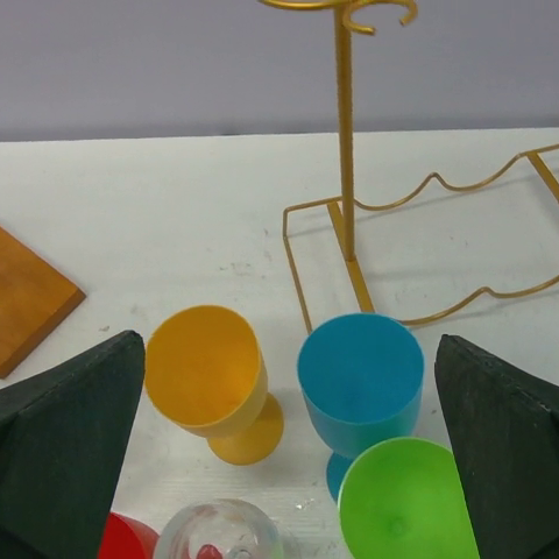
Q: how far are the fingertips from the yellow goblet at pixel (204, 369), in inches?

9.2 inches.

